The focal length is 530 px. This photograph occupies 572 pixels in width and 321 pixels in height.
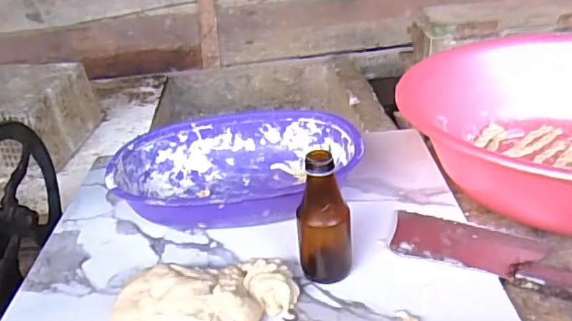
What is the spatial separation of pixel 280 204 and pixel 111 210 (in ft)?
0.794

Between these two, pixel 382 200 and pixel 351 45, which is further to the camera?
pixel 351 45

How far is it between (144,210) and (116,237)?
2.99 inches

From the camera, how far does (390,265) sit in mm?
546

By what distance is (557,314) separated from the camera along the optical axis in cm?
50.2

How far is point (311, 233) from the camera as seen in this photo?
0.516 metres

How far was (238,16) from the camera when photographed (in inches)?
70.50

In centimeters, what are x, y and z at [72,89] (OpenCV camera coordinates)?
(-55.9, -18.6, 135.0)

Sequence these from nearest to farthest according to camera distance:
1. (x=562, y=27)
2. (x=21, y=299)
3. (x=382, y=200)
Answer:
(x=21, y=299)
(x=382, y=200)
(x=562, y=27)

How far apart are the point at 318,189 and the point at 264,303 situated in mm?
118

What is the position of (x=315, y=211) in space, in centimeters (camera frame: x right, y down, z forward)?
(2.7, 4.8, 50.2)

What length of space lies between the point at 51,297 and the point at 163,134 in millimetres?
268

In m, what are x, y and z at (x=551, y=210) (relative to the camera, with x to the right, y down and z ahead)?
(0.281, 0.054, 0.591)

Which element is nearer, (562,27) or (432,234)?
(432,234)

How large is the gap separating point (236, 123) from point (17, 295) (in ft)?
1.156

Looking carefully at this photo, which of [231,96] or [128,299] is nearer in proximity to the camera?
[128,299]

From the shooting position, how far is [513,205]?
609mm

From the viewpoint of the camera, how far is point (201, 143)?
73.8 centimetres

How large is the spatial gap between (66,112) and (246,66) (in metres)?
0.675

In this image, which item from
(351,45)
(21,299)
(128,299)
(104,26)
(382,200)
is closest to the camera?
(128,299)

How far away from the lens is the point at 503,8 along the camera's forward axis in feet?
3.681

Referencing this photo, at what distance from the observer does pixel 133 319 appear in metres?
0.469

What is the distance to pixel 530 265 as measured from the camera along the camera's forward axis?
52.9 cm
